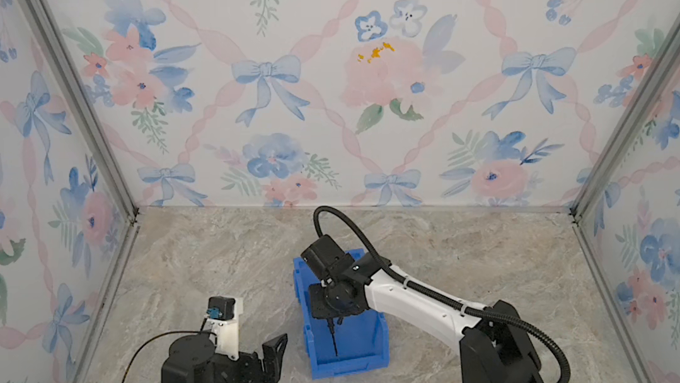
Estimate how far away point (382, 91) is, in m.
1.006
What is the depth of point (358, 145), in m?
1.111
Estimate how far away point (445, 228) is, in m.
1.192
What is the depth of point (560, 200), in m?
1.244
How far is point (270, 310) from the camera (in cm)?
104.0
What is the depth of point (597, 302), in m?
1.051
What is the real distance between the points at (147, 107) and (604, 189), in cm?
110.2
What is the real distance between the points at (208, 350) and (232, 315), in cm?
9.6
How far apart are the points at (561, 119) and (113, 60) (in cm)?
96.3
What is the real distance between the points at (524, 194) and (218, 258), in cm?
80.1
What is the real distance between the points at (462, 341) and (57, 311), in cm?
79.6
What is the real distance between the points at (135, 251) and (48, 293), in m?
0.260
